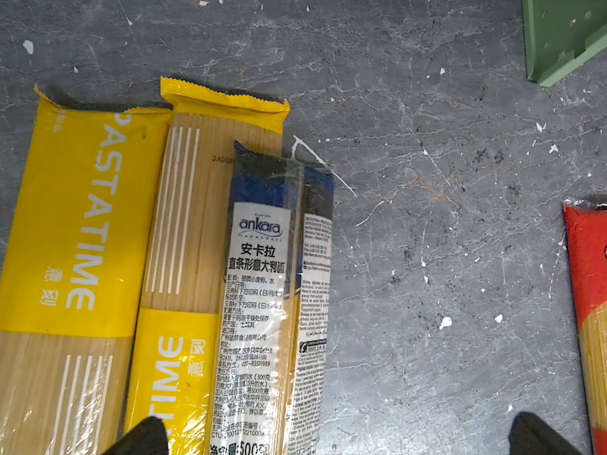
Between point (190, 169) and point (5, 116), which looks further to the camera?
point (5, 116)

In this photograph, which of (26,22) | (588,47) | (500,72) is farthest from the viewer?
(500,72)

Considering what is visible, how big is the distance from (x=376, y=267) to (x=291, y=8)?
0.732 feet

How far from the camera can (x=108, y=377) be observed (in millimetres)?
233

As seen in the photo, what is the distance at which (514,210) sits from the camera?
0.308m

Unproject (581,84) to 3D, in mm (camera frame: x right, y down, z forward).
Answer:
(289, -139, 339)

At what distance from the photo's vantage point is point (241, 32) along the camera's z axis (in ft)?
1.006

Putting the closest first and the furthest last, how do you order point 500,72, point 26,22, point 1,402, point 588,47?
point 1,402
point 588,47
point 26,22
point 500,72

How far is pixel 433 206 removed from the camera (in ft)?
0.984

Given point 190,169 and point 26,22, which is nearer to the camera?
point 190,169

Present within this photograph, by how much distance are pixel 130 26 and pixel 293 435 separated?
1.025ft

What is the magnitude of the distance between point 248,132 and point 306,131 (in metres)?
0.054

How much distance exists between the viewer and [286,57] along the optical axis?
0.307 meters

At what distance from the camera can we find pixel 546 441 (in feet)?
0.243

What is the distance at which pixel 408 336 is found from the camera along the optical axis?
0.280 metres

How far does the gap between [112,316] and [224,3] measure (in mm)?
246

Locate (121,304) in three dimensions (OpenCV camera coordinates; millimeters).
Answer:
(-117, 47, 240)

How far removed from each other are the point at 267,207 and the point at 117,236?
0.100 metres

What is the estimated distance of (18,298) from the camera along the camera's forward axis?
23.4 cm

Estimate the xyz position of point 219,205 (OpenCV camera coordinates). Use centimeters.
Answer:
(-5.7, -1.4, 25.3)

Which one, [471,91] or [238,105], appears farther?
[471,91]

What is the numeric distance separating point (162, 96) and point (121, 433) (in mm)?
220

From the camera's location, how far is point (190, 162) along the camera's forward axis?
0.839 feet
